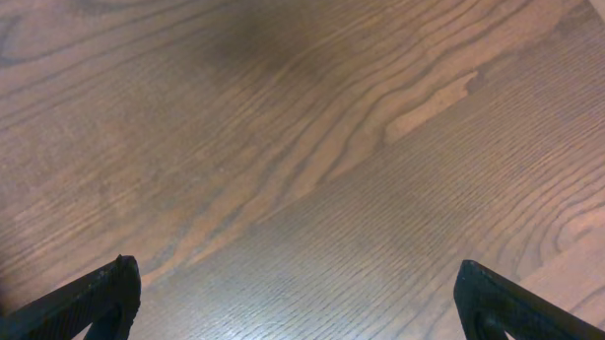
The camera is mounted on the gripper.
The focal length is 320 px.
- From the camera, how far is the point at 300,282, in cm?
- about 29.6 cm
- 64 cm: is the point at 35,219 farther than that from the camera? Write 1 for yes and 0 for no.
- 0
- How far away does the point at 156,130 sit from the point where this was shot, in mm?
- about 298 mm
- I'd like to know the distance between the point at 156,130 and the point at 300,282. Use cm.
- about 19.5 cm
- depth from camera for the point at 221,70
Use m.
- about 0.308 m
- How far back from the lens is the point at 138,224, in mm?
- about 288 mm
